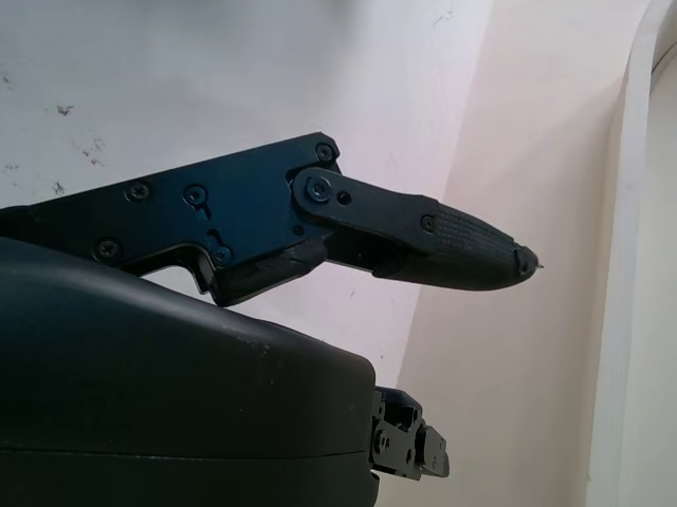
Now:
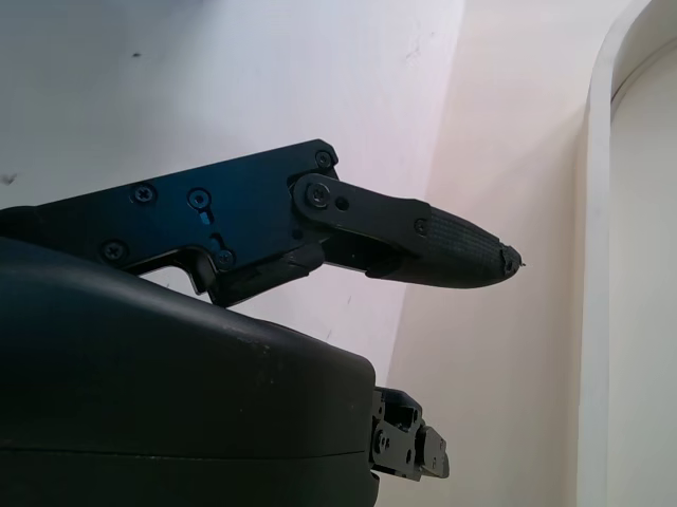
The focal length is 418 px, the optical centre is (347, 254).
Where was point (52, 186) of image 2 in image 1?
[105, 123]
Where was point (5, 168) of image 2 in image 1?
[66, 103]
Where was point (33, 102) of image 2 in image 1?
[89, 41]
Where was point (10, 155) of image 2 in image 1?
[69, 91]
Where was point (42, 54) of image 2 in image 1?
out of view
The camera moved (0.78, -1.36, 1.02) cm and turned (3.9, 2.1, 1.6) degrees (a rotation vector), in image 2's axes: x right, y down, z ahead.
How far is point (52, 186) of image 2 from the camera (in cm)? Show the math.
Same point in image 1: (105, 123)
Lens distortion: small
Without the rotation = (105, 123) rotated by (-3.9, -2.1, -1.6) degrees = (86, 158)
Shift in x = 86 - 52 = 34 px
Pixels from centre = 86 - 347 = -261 px
Depth = (focal length * move right - pixels from centre * move ahead) / shift = (418 * 0.78 - (-261) * 1.02) / 34 = (326.04 - (-266.22)) / 34 = 592.26 / 34 = 17.4 cm
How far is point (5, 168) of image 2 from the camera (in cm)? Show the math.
Same point in image 1: (66, 103)
Lens distortion: small
Without the rotation = (66, 103) rotated by (-3.9, -2.1, -1.6) degrees = (46, 139)
Shift in x = 46 - 5 = 41 px
Pixels from centre = 46 - 347 = -301 px
Depth = (focal length * move right - pixels from centre * move ahead) / shift = (418 * 0.78 - (-301) * 1.02) / 41 = (326.04 - (-307.02)) / 41 = 633.06 / 41 = 15.4 cm
